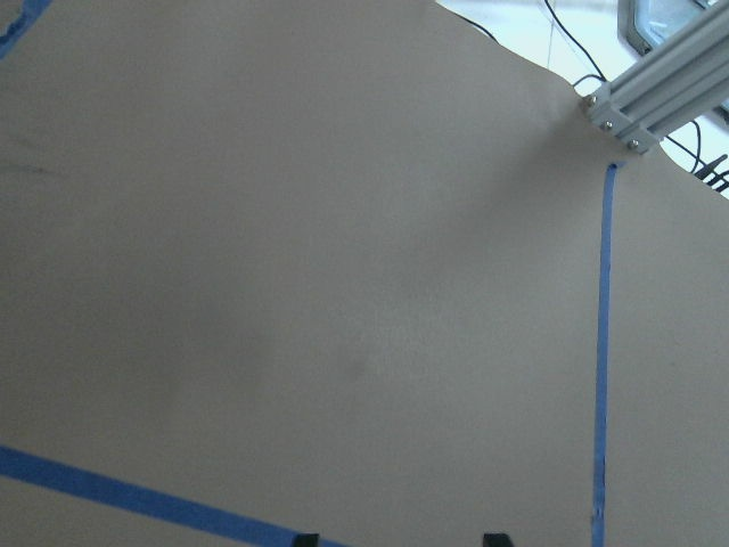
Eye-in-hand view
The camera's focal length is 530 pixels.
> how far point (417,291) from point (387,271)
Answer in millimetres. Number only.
22
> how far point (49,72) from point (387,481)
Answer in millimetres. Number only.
266
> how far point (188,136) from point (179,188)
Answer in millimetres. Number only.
33
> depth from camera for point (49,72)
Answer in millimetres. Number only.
263
